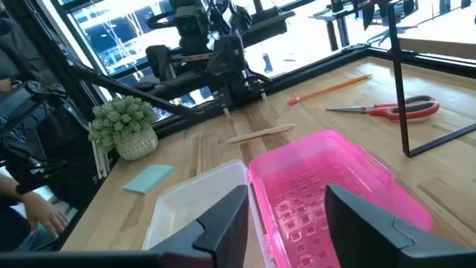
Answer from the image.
Check: the pink lid located at (320, 161) lies to the left of the end effector? No
What forward distance along the gripper's pointing direction separates the fingertips from the pale wooden stick located at (285, 127)? (in millimetres) A rough figure will do. About 399 millimeters
How far is the pink lid located at (320, 161) from where the picture was taken? (in millimetres) A rough figure will do. About 383 millimeters
